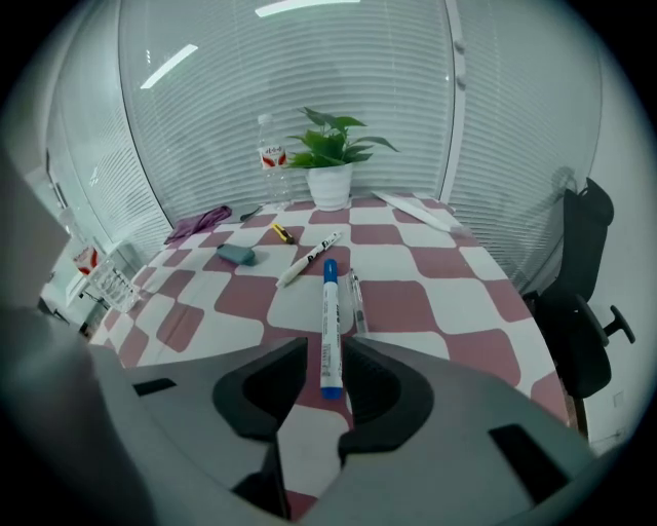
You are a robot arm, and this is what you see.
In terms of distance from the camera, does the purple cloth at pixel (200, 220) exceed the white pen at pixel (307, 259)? Yes.
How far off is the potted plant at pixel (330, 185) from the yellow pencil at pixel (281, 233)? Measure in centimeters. 13.7 cm.
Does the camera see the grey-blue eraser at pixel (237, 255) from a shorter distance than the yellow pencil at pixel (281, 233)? Yes.
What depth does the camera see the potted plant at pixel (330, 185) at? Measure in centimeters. 29.5 cm.
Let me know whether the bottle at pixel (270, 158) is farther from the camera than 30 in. No.
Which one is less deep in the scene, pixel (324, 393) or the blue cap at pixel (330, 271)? Pixel (324, 393).
